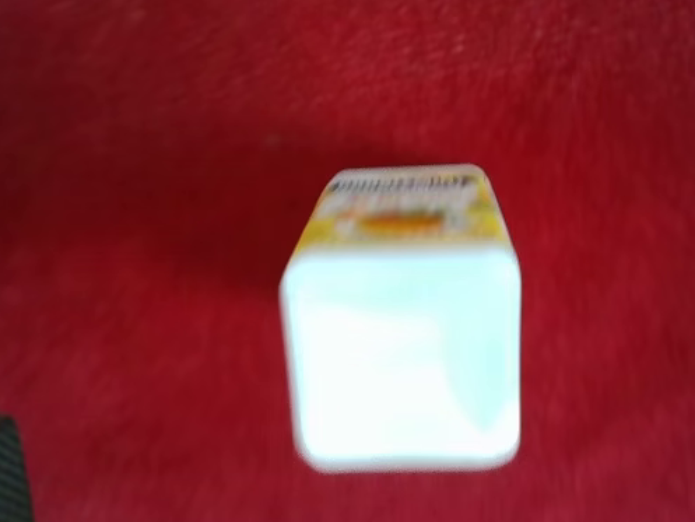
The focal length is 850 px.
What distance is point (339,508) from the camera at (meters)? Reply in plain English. 0.25m from the camera.
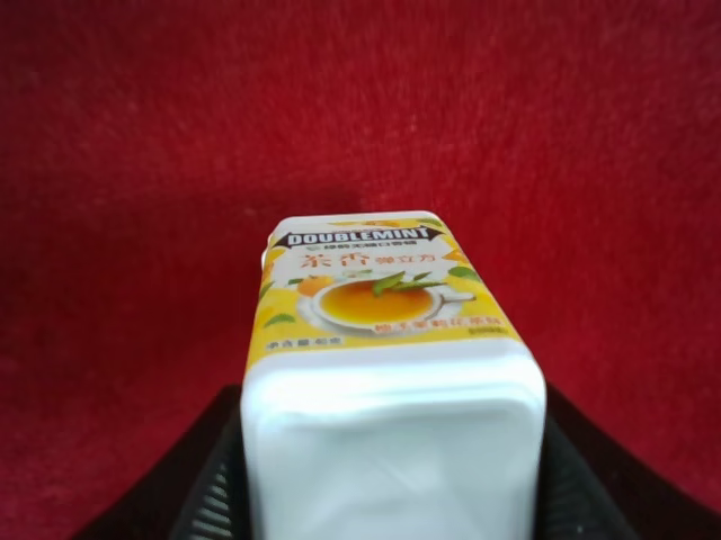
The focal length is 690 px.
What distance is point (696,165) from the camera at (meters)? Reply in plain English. 0.18m from the camera.
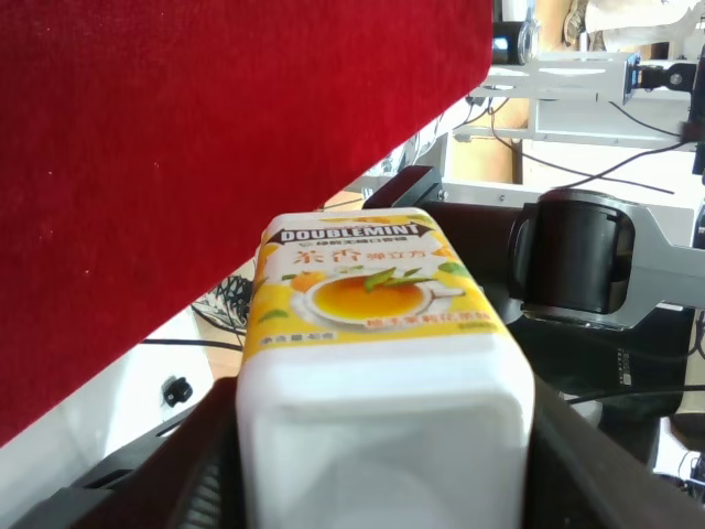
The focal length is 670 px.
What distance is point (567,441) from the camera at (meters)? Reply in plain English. 0.08m from the camera.
